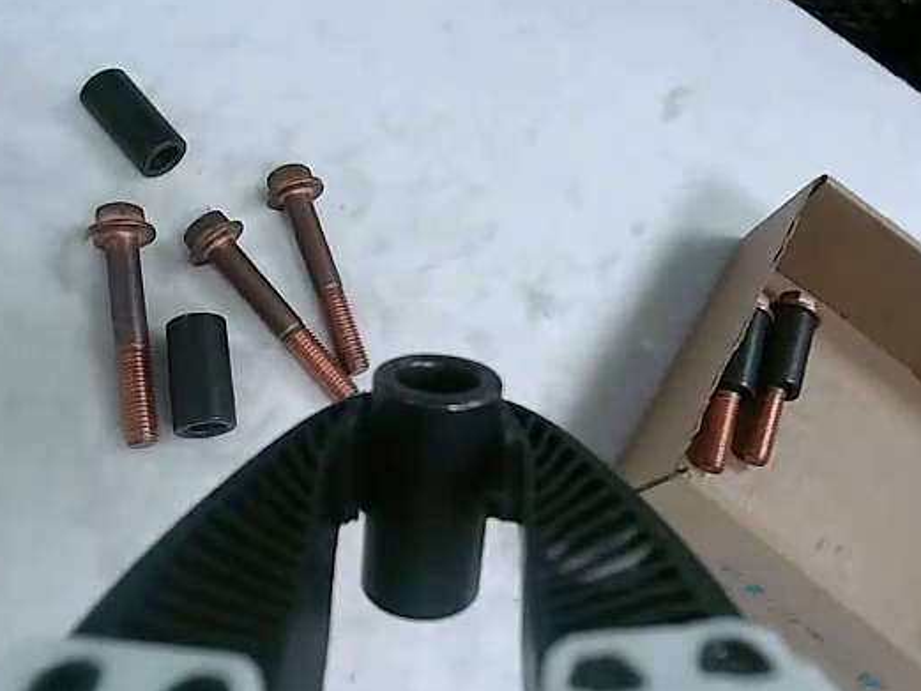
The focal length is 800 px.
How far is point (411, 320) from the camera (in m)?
0.261
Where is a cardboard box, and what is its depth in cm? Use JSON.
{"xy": [870, 545], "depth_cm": 25.8}
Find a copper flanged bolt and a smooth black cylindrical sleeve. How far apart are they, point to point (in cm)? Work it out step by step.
Copper flanged bolt: at (211, 235), depth ≈ 23.9 cm
Smooth black cylindrical sleeve: at (112, 98), depth ≈ 25.4 cm
Gap in the image plane ≈ 5.7 cm
Depth gap = 25.4 − 23.9 = 1.5 cm
Total distance = √(gap in the image plane² + depth gap²) = √(5.7² + 1.5²) = 5.9 cm
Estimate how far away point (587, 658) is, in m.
0.078
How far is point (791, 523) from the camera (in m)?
0.254
